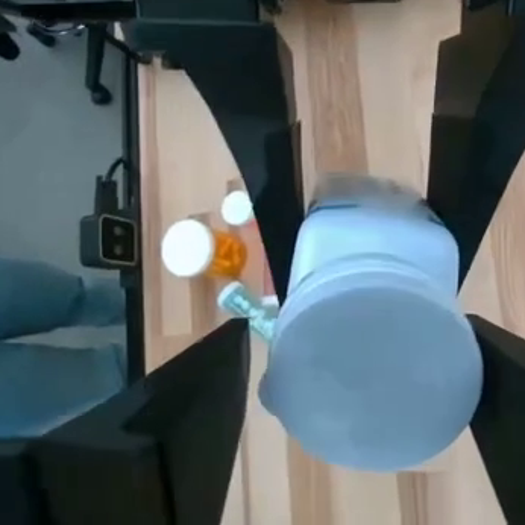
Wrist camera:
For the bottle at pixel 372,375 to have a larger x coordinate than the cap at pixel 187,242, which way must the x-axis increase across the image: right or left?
right
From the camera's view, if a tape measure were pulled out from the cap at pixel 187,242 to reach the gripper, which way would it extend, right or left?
right
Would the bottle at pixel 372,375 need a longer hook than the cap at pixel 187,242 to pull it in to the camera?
no
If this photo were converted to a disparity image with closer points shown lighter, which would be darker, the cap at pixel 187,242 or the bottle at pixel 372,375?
the cap
